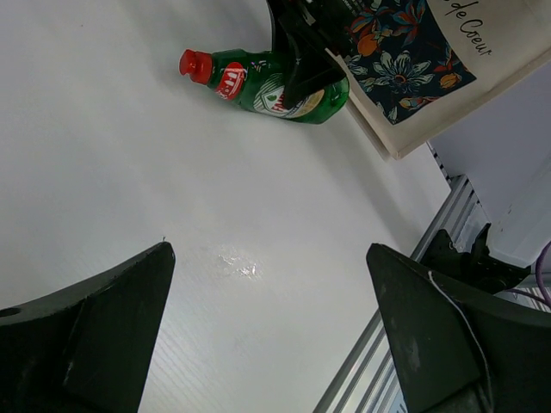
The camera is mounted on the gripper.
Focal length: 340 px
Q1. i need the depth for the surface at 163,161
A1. Around 340 millimetres.

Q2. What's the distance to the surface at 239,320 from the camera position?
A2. Around 350 millimetres.

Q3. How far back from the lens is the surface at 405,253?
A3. Around 559 millimetres.

